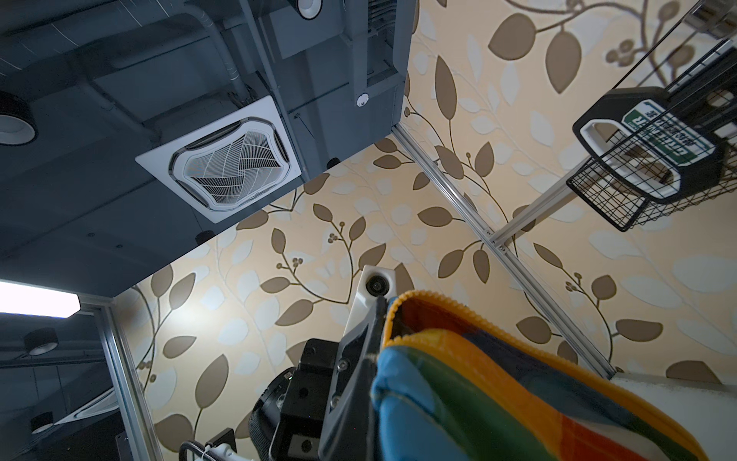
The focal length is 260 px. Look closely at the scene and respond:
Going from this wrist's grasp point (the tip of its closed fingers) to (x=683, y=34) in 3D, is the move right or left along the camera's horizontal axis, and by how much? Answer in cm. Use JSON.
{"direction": "right", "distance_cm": 37.1}

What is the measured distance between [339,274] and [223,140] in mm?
1701

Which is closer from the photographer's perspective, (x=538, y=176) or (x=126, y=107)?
(x=538, y=176)

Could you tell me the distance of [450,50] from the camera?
0.619 m

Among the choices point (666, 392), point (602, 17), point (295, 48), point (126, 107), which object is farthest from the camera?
point (295, 48)

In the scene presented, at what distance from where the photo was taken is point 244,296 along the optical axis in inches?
29.58

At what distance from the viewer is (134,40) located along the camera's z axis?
1414 millimetres

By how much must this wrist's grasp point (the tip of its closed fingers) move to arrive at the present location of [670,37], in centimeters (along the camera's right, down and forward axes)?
(36.6, -26.9, 22.8)

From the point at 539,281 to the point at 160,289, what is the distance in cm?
110.4

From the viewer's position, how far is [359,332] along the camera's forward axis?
18.1cm

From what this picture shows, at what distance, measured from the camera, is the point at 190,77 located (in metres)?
1.709

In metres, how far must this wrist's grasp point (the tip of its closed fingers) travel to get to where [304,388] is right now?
0.121

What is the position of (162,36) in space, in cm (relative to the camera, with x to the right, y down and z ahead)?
(-122.6, -100.0, 146.8)

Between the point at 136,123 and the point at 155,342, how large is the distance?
5.451 feet

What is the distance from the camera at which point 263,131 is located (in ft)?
6.791

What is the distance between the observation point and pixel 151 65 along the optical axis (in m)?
1.534

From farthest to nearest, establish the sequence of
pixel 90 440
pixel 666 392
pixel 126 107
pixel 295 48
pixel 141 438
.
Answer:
pixel 295 48 → pixel 126 107 → pixel 90 440 → pixel 141 438 → pixel 666 392

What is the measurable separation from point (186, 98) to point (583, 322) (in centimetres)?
242.8

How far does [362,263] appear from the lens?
0.799m

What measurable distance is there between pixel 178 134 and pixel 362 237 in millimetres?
1736

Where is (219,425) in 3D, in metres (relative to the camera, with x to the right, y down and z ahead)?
(-0.392, 0.467, 0.638)

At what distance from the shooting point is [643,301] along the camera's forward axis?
0.521 m

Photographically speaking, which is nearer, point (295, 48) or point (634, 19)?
point (634, 19)

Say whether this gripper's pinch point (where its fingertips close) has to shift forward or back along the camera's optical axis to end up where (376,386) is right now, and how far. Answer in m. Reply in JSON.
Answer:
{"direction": "back", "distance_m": 0.020}

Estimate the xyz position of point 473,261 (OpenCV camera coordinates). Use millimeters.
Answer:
(304, 110, 817)

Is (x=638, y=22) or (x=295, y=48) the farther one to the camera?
(x=295, y=48)

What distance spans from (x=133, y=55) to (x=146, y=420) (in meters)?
1.762
